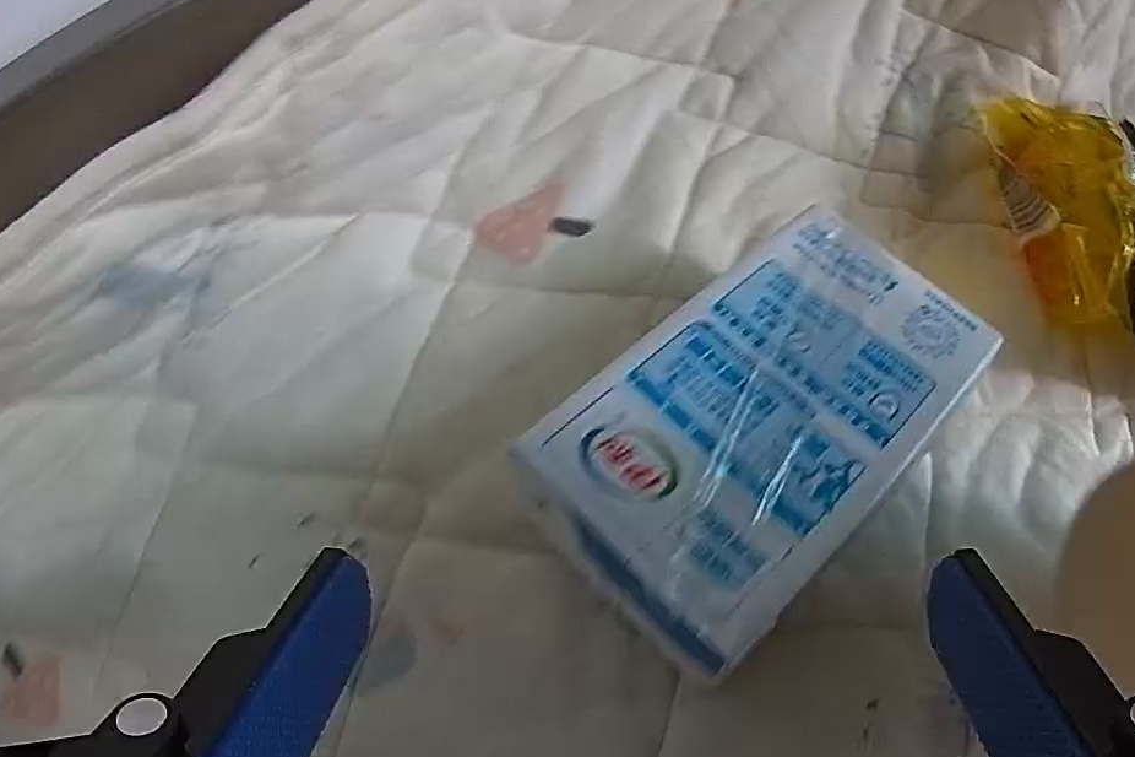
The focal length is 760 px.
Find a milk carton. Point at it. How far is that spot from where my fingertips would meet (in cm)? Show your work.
Where the fingertips would meet: pixel (648, 548), depth ≈ 13.1 cm
Milk carton: pixel (761, 431), depth ≈ 16.0 cm
Ahead = object depth - fingertip depth = 16.0 - 13.1 = 2.9 cm
Right of the fingertips ≈ 2.4 cm
Down from the fingertips ≈ -1.8 cm
Distance = sqrt(ahead^2 + right^2 + down^2) = sqrt(2.9^2 + 2.4^2 + (-1.8)^2) = 4.2 cm
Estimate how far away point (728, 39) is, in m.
0.24
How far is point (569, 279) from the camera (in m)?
0.22
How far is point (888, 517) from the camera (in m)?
0.19
